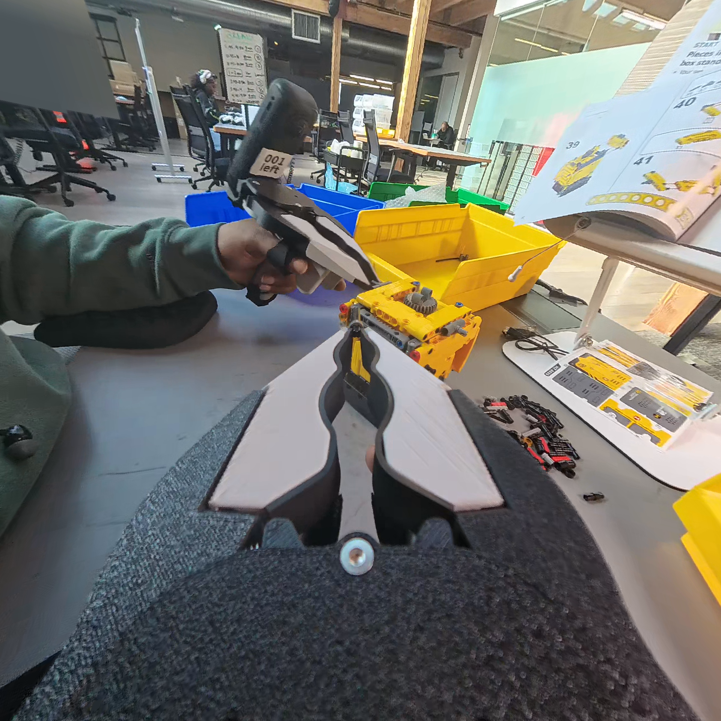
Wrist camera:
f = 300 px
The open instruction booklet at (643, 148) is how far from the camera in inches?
About 10.0in.

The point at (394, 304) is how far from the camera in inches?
About 9.8in.

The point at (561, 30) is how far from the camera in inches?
About 151.6in.

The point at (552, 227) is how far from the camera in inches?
About 13.3in.

